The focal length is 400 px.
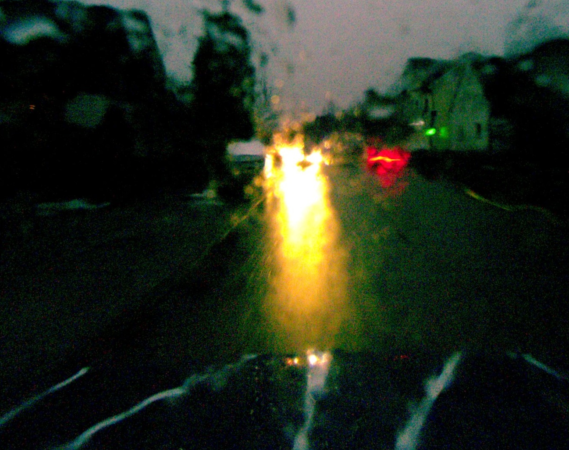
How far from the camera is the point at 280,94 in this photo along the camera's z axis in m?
22.3

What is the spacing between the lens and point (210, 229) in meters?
8.60

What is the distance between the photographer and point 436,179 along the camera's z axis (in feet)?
63.6

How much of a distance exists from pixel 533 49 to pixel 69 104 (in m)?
18.8

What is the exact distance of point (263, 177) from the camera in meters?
16.2

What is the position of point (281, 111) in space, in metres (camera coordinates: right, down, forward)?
(-0.18, -6.42, 22.20)

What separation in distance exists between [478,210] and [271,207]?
5.63 metres

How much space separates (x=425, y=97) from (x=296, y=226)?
1706 inches

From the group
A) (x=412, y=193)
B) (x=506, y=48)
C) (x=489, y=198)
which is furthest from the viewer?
(x=506, y=48)

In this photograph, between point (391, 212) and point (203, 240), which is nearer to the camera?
point (203, 240)

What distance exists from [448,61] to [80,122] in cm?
4749

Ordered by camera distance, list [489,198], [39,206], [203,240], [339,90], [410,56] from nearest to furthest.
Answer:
[203,240] → [39,206] → [489,198] → [339,90] → [410,56]

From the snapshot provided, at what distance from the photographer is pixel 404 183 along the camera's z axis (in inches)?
698

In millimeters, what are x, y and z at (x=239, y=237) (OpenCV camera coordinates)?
(-839, 221, 7991)

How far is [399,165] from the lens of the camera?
25.1 metres

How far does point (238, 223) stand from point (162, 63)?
1548 centimetres

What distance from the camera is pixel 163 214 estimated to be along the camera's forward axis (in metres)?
10.3

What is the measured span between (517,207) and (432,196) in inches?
125

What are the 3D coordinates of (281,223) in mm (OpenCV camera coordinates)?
(-44, -58, 9296)

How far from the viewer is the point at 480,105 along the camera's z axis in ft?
110

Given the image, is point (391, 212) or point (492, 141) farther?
point (492, 141)

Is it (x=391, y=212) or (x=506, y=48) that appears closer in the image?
(x=391, y=212)

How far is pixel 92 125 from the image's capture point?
1525 centimetres
